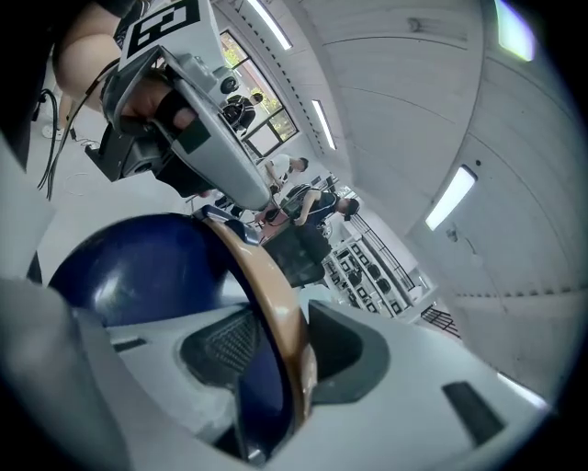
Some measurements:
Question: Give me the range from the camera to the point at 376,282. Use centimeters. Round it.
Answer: 231 centimeters

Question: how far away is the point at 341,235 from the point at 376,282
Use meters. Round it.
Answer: 4.93 meters

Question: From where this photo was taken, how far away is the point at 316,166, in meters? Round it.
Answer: 4.63 meters

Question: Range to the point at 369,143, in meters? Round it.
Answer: 1.96 meters

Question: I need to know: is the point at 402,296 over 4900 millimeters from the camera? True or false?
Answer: false

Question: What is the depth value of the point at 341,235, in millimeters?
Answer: 7043 millimeters

